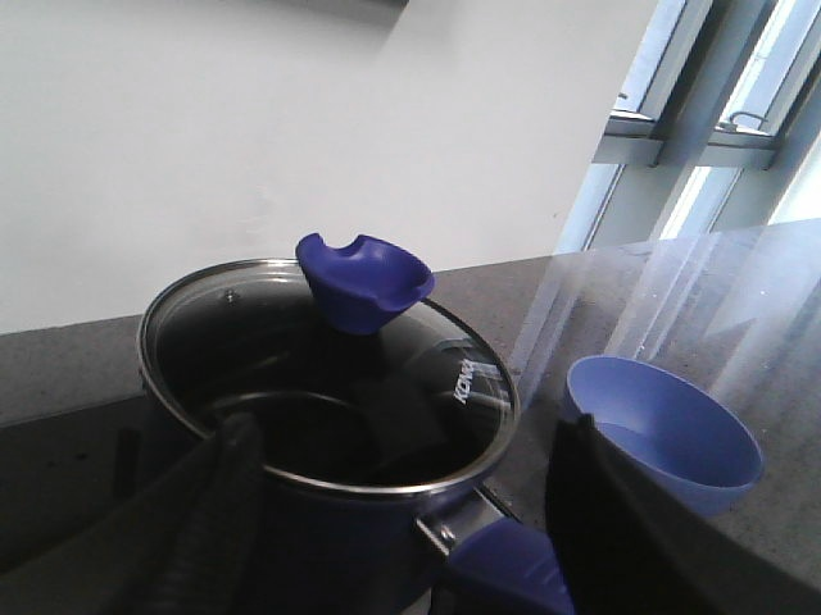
Estimate how far from the lens the lid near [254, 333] is. [mm] Just the number. 330
